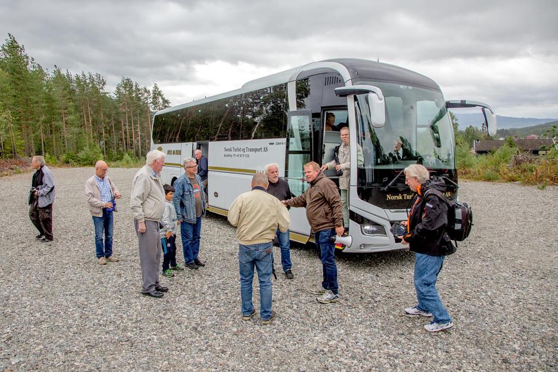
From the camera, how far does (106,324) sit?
442 centimetres

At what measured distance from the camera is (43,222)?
27.6 ft

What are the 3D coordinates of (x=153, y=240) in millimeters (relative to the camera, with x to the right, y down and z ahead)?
(-1752, 758, 5051)

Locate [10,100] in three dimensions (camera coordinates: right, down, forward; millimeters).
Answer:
(-29373, -9403, 39594)

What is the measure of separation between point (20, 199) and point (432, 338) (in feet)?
58.3

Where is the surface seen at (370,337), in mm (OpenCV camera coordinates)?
(1042, 1721, 4113)

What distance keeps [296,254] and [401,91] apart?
3737 millimetres

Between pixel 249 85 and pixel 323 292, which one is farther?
pixel 249 85

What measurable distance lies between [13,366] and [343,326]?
3.49 meters

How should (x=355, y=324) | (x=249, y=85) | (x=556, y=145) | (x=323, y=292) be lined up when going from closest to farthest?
1. (x=355, y=324)
2. (x=323, y=292)
3. (x=249, y=85)
4. (x=556, y=145)

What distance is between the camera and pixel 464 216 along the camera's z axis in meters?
3.91

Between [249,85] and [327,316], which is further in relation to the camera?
[249,85]

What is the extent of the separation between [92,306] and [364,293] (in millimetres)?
3834

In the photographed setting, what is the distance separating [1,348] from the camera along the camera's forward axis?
12.7 feet

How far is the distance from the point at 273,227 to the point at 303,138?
121 inches

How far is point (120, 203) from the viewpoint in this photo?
14.4 m

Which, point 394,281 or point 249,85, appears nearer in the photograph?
point 394,281

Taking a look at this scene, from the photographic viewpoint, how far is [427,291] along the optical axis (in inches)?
163

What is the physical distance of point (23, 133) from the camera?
44469mm

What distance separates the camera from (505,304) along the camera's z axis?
498cm

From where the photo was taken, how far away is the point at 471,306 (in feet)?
16.1

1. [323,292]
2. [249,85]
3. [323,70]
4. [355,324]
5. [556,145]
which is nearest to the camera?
[355,324]

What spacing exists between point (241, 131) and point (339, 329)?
5.84m
